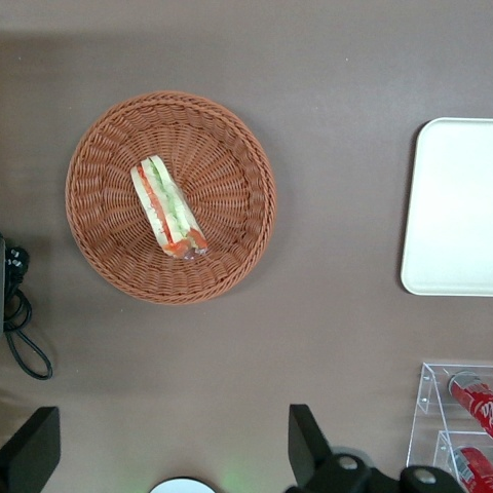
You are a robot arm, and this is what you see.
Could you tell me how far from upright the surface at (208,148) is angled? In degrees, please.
88°

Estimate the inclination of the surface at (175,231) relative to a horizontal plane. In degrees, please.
36°

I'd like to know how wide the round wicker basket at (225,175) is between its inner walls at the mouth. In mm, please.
273 mm

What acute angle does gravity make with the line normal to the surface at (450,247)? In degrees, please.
1°

